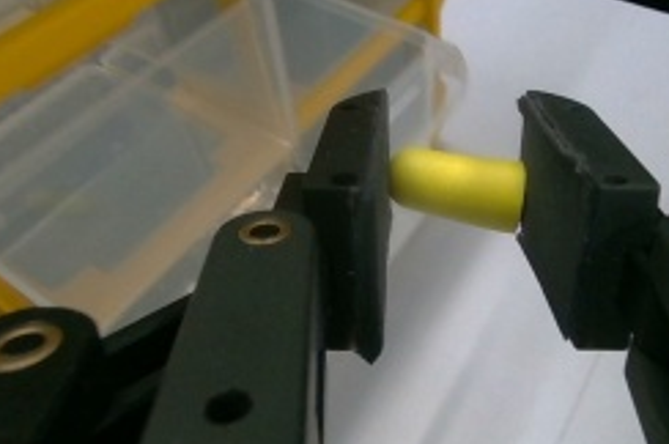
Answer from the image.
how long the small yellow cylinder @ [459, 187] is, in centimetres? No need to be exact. Probably 2 cm.
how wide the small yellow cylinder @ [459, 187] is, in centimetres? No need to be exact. I'd say 1 cm.
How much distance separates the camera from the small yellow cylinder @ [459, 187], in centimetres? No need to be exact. It's 10 cm away.
